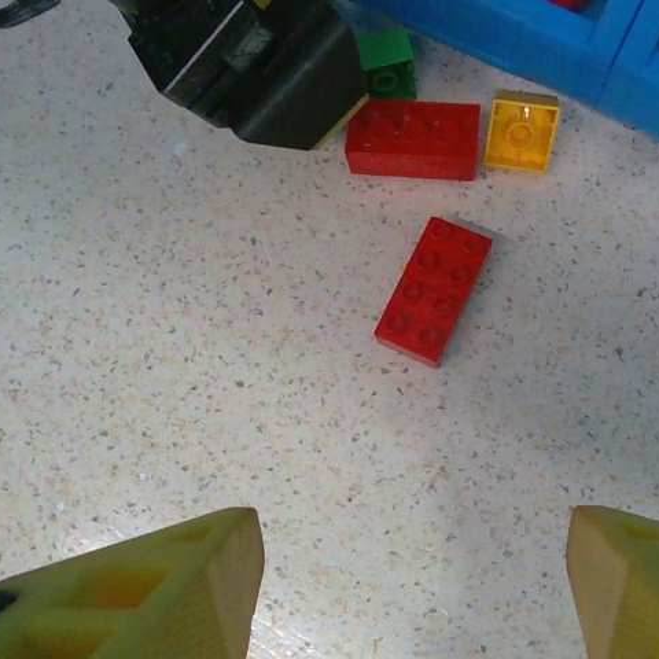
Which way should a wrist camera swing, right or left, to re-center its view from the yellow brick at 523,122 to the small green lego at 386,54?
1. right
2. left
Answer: 2. left
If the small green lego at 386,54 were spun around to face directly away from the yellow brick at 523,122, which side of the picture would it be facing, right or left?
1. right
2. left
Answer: 2. left
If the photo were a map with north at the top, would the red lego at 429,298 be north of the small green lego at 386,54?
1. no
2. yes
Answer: 1. no
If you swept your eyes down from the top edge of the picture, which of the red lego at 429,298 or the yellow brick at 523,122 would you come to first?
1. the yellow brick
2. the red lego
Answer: 1. the yellow brick
